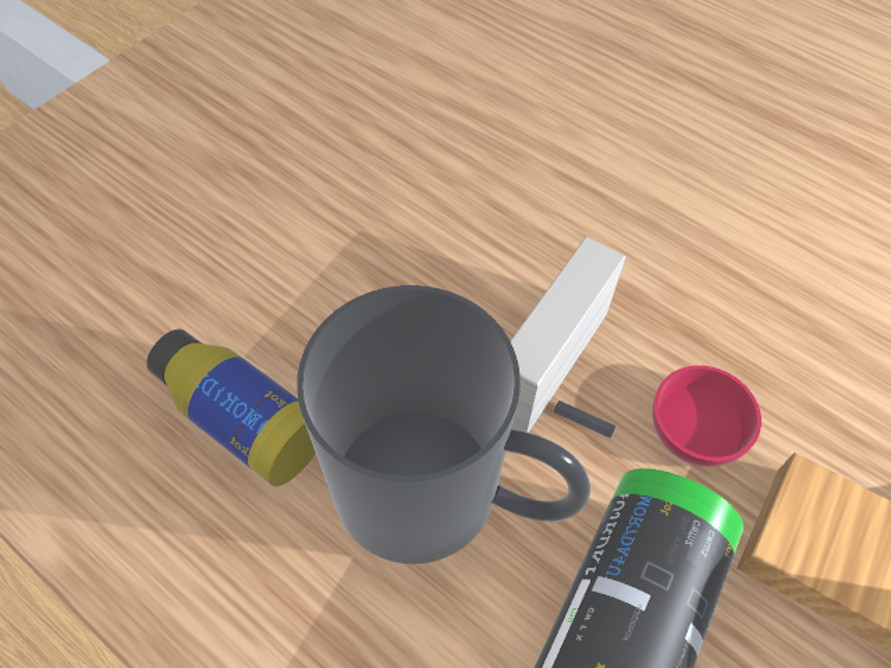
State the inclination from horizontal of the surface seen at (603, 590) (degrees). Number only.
37

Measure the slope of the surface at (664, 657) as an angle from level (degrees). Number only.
28

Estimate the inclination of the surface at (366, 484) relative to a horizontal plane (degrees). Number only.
89

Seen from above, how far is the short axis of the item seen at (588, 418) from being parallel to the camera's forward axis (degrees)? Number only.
27

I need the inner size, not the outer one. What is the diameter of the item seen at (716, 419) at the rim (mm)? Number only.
54

